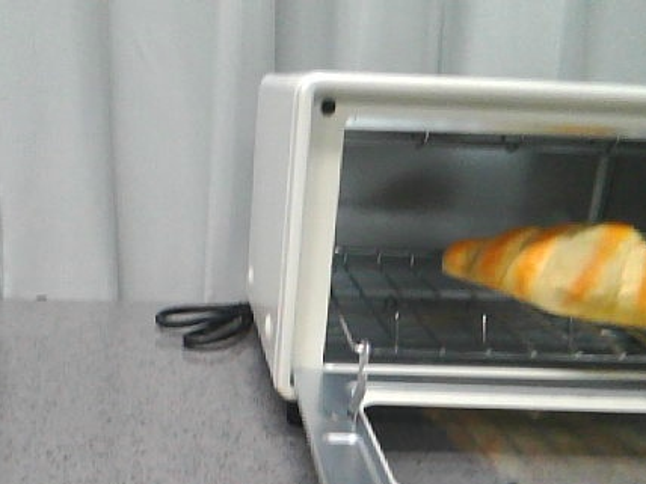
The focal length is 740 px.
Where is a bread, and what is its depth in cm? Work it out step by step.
Position in the image: (596, 272)
Edges: (575, 315), (586, 225)
Size in pixels = sqrt((586 - 575)**2 + (315 - 225)**2) = 91 px
Real size ~ 5.3 cm
Depth = focal length * real size / size in pixels = 740 * 5.3 / 91 = 43.1 cm
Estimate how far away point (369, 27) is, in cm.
62.6
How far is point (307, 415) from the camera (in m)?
0.374
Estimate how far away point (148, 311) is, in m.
0.650
